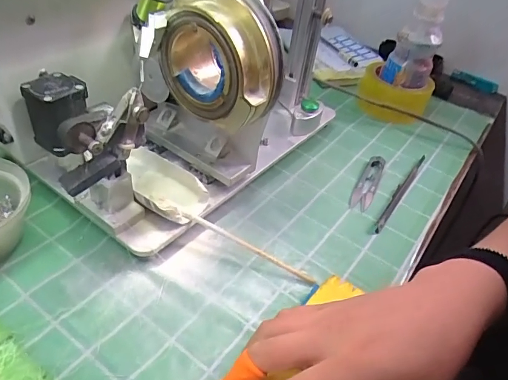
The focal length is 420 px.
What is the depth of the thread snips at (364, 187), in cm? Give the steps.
Edges: (383, 158), (360, 211)
Physical size parallel to the image plane ≈ 6.8 cm
Size in pixels = √((383 - 360)² + (211 - 158)²) = 58 px
Distance = focal length × physical size / size in pixels = 420 × 6.8 / 58 = 49.2 cm
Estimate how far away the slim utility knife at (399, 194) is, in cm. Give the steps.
Edges: (424, 154), (374, 232)
Physical size parallel to the image plane ≈ 10.8 cm
Size in pixels = √((424 - 374)² + (232 - 154)²) = 93 px
Distance = focal length × physical size / size in pixels = 420 × 10.8 / 93 = 48.8 cm
